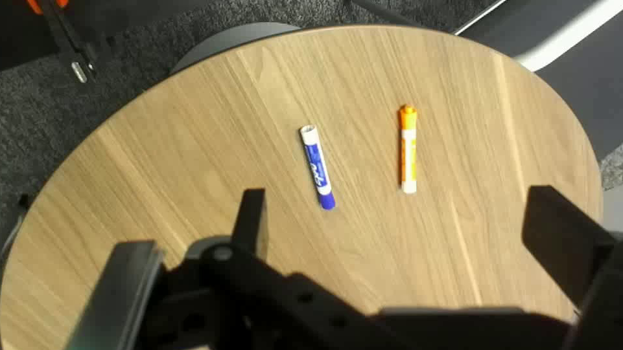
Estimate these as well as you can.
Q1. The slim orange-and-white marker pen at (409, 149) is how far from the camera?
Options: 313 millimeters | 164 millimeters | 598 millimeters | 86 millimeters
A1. 598 millimeters

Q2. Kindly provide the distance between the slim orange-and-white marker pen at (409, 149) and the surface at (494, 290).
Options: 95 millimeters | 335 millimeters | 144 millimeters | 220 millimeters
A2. 335 millimeters

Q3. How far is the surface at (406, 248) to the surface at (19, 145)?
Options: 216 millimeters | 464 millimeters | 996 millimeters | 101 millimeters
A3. 996 millimeters

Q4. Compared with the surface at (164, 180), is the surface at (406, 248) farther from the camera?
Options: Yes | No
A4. Yes

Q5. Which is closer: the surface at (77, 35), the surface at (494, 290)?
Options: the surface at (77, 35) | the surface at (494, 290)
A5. the surface at (77, 35)

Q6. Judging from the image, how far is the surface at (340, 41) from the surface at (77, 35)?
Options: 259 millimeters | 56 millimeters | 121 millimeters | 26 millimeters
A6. 259 millimeters

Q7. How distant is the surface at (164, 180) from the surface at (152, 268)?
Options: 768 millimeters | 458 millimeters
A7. 458 millimeters

